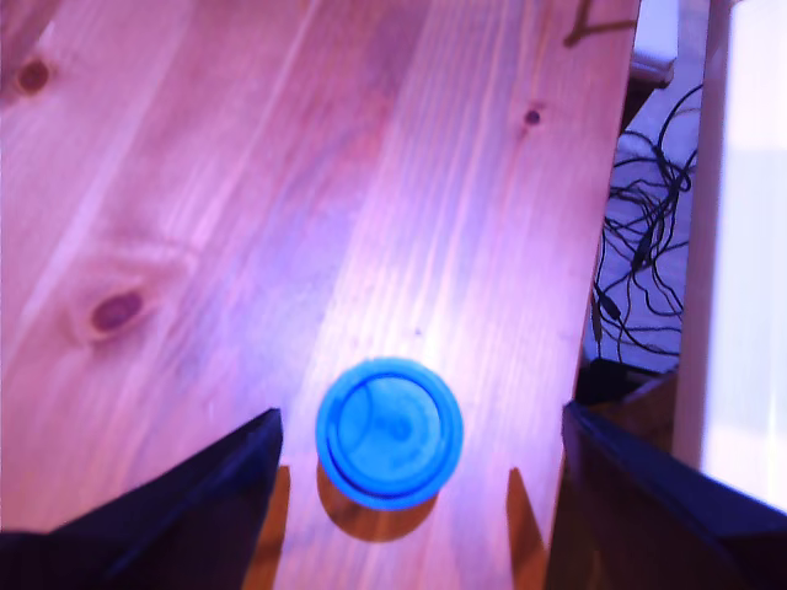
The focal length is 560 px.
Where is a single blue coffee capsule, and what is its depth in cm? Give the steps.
Pixel: (390, 430)
Edges: (389, 358), (389, 510)
Size in the image = 510 - 358 = 152 px
Physical size ≈ 3.6 cm
Distance = focal length * physical size / size in the image = 560 * 3.6 / 152 = 13.3 cm
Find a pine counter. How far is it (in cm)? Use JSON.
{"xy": [247, 184], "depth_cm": 19.9}
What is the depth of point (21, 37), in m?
0.213
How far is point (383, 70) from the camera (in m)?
0.220
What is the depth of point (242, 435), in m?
0.115
